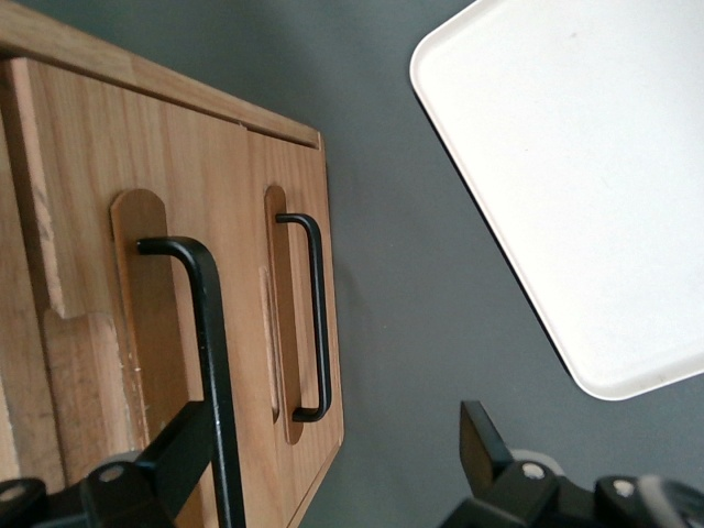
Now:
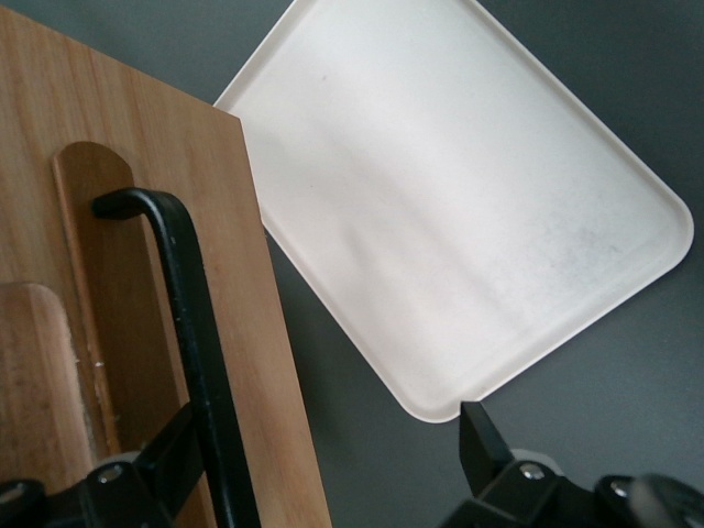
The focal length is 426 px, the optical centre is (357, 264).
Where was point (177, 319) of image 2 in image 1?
moved
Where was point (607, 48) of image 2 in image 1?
out of view
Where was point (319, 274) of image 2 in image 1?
[511, 241]
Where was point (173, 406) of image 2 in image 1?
moved
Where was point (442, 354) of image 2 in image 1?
[624, 339]
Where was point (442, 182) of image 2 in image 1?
[677, 177]
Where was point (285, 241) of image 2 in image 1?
[480, 201]
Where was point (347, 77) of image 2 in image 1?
[601, 41]
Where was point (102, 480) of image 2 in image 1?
on the gripper
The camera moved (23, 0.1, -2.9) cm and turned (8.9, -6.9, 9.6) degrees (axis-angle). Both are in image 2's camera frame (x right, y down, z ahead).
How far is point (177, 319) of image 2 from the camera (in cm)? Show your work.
Match in image 1: it moved, so can't triangulate
Depth ≈ 13.0 cm
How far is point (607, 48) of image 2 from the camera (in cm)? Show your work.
Match in image 1: out of view, so can't triangulate
Depth ≈ 31.1 cm
